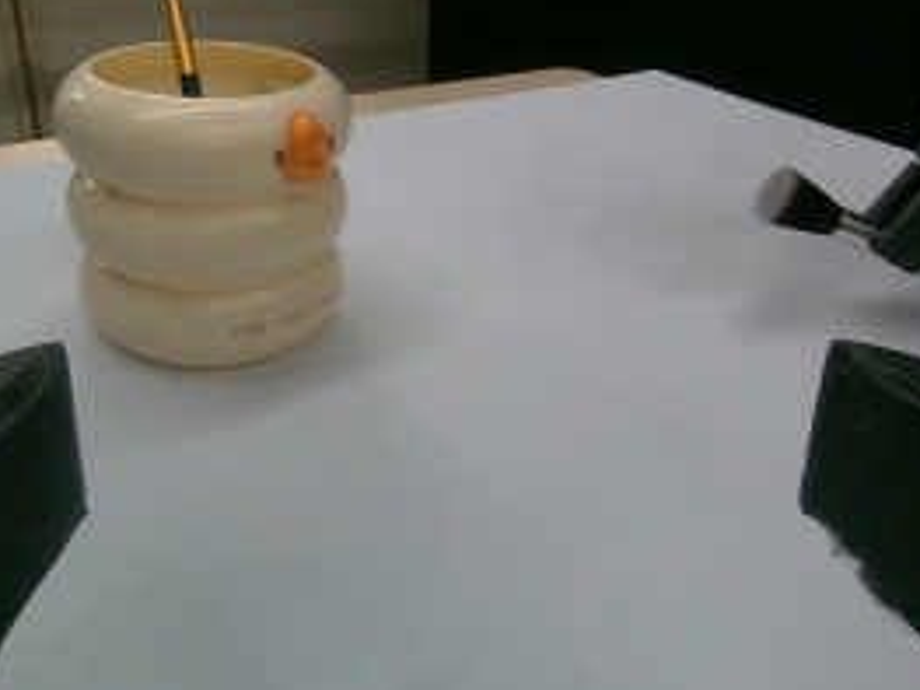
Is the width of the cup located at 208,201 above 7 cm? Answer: yes
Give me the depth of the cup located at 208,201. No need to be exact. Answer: roughly 24 cm
